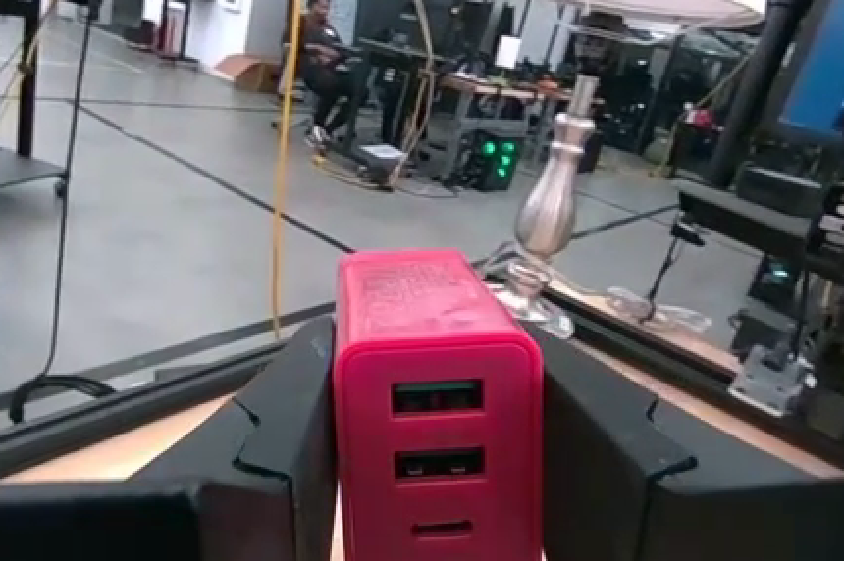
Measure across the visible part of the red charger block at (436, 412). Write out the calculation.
Actual span ≈ 2.7 cm
Edges: (336, 412), (540, 412)
Apparent span = 540 - 336 = 204 px
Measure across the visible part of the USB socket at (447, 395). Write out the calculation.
Actual span ≈ 1.1 cm
Edges: (392, 399), (481, 394)
Apparent span = √((481 - 392)² + (399 - 394)²) = 89 px
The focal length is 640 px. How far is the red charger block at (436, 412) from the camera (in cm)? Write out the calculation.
Depth = focal length × actual span / apparent span = 640 × 2.7 / 204 = 8.5 cm
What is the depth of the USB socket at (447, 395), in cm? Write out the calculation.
Depth = focal length × actual span / apparent span = 640 × 1.1 / 89 = 7.9 cm
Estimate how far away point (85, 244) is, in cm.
261.3
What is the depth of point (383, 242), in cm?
343.2
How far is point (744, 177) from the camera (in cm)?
109.9
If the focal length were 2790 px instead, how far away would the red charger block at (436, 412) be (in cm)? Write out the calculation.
Depth = focal length × actual span / apparent span = 2790 × 2.7 / 204 = 36.9 cm
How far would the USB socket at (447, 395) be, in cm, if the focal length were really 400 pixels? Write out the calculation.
Depth = focal length × actual span / apparent span = 400 × 1.1 / 89 = 4.9 cm
